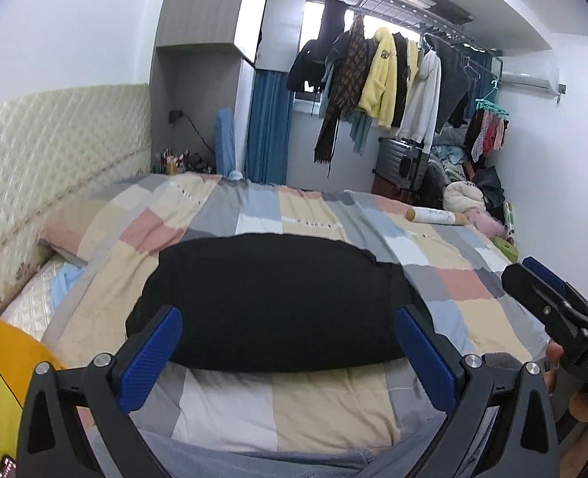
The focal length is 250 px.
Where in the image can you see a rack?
(405, 14)

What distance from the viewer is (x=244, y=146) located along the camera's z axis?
2177mm

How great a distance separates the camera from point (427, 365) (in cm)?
7.7

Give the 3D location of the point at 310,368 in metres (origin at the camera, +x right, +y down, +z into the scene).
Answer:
(0.030, 0.218, 0.386)

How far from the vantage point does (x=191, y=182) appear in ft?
3.301

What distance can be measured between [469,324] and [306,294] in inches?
21.30

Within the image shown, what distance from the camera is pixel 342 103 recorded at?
4.252ft

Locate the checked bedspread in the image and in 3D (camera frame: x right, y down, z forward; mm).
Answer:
(331, 406), at (69, 296, 371)

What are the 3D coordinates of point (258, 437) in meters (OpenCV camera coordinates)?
(-0.054, 0.315, 0.306)

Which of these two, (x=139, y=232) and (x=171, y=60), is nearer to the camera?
(x=139, y=232)

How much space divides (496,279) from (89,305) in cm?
135.6

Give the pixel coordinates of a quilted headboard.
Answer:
(24, 169)

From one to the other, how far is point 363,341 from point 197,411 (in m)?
0.299

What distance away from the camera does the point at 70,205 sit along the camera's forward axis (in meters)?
0.595

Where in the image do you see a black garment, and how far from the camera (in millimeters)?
(274, 299), 382 millimeters

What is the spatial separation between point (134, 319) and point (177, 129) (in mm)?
1566

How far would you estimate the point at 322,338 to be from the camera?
1.220 feet

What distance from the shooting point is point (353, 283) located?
44.1cm

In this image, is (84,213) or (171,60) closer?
(84,213)

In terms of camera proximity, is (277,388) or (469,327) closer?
(277,388)

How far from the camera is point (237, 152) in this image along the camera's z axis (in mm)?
1891

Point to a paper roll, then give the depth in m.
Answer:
(437, 216), 1.138 m
